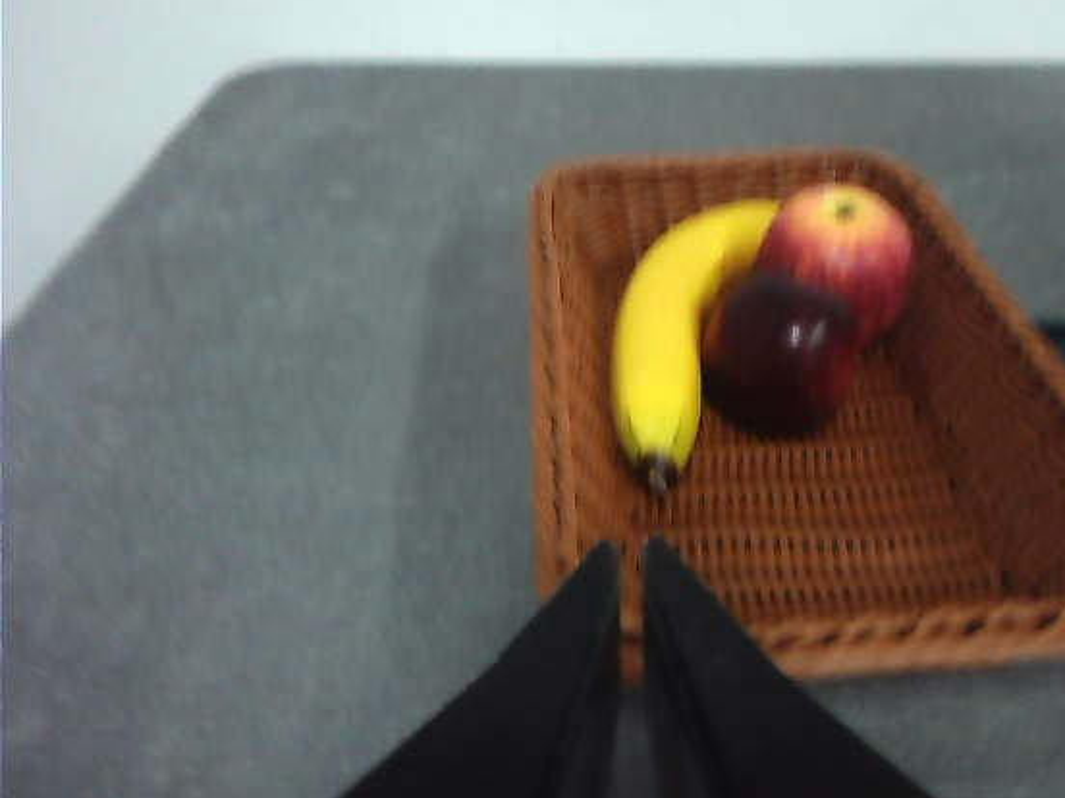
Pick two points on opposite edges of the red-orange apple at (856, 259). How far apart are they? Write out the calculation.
Actual size ≈ 6.8 cm
Edges: (782, 204), (907, 298)
Size in the image = √((907 − 782)² + (298 − 204)²) = 156 px
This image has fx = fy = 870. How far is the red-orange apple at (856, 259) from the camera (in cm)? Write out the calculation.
Distance from the camera = focal length × actual size / size in the image = 870 × 6.8 / 156 = 37.9 cm
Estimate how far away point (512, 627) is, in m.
0.306
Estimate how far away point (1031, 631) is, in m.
0.238
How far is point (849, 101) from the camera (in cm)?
66.7
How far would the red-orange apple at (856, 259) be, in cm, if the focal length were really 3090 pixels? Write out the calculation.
Distance from the camera = focal length × actual size / size in the image = 3090 × 6.8 / 156 = 134.7 cm
